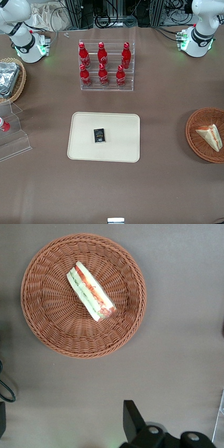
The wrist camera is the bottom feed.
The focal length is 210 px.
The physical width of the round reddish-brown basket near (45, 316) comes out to 0.29 metres.
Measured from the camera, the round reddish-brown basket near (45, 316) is 0.53 metres away.
